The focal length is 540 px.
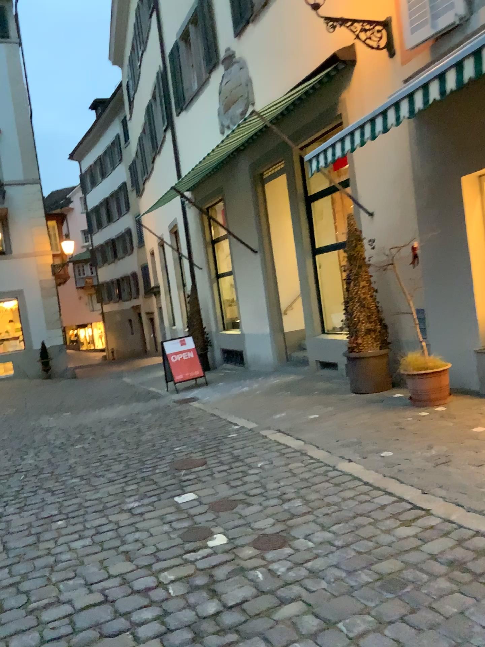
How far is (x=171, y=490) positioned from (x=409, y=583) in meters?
2.07

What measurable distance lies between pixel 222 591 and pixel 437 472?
1.77 meters

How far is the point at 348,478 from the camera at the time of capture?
12.5 feet

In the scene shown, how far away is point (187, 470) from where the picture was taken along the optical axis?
4461mm

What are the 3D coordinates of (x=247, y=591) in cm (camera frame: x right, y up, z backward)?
(3, -127, -247)

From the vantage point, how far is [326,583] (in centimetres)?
244

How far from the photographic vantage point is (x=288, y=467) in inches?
166

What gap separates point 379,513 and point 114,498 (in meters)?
1.93

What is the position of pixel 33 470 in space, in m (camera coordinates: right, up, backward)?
(-1.90, -1.40, -4.88)

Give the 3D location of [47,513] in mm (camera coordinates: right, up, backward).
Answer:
(-1357, -1379, -3764)

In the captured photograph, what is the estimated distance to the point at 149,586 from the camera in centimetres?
261

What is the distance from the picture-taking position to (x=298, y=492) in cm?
367

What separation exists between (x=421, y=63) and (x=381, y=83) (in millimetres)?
555

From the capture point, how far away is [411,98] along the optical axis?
12.6 feet

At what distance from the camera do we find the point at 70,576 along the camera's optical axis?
2.81m

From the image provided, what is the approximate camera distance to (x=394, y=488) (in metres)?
3.47
